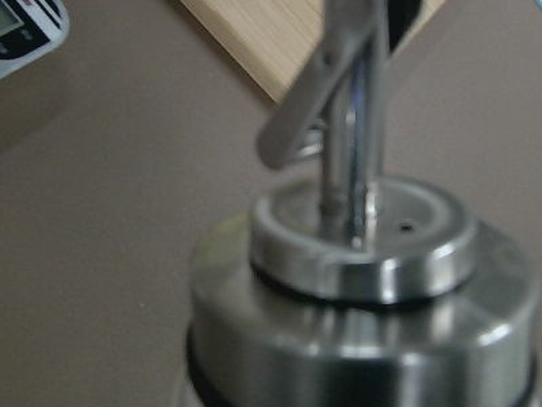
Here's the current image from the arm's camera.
Could you figure out which of the surface at (406,348) and the surface at (531,125) is farther away?
The surface at (531,125).
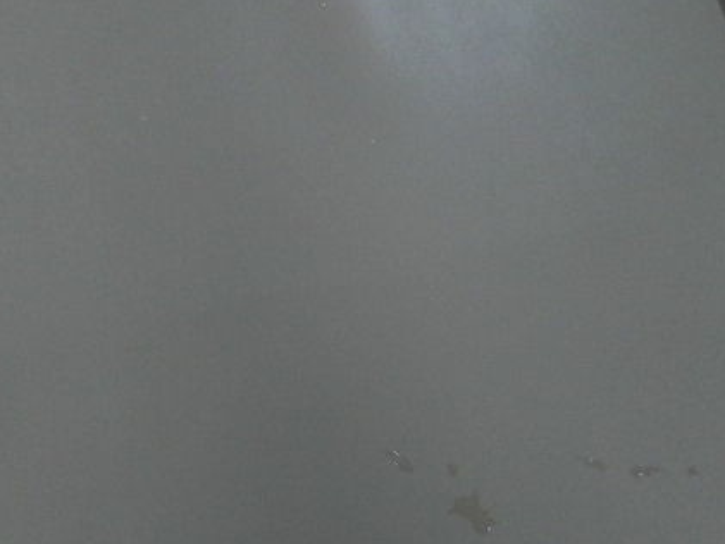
Could you figure out which of the surface at (164,541) and the surface at (536,16) is farther away?
The surface at (536,16).
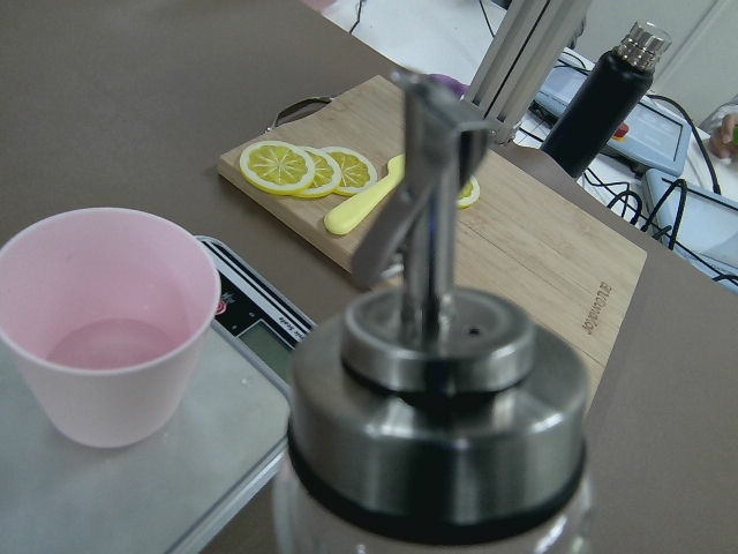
Could you figure out which of the surface at (644,458) and the surface at (183,534) is farther away?
The surface at (644,458).
